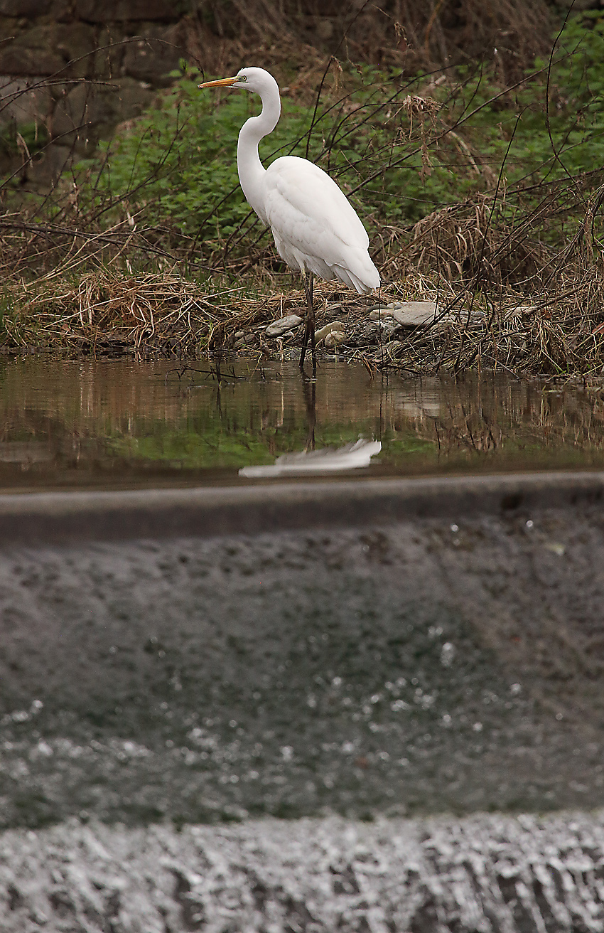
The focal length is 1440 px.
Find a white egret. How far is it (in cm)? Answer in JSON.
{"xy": [299, 205], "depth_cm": 438.2}
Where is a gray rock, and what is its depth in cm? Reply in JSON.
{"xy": [407, 313], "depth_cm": 441.0}
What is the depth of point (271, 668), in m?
2.355
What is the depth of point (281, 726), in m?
2.318
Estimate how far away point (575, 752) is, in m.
2.311
